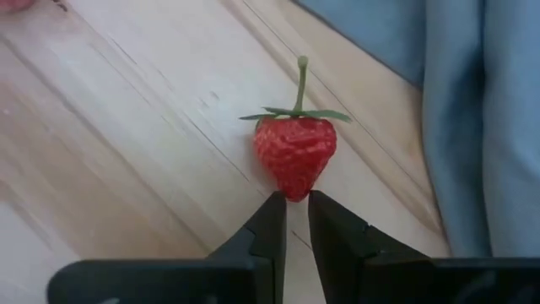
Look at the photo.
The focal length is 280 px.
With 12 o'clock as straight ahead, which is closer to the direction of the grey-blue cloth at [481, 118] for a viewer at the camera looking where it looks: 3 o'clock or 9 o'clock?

3 o'clock

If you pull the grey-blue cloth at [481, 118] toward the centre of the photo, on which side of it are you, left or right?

left

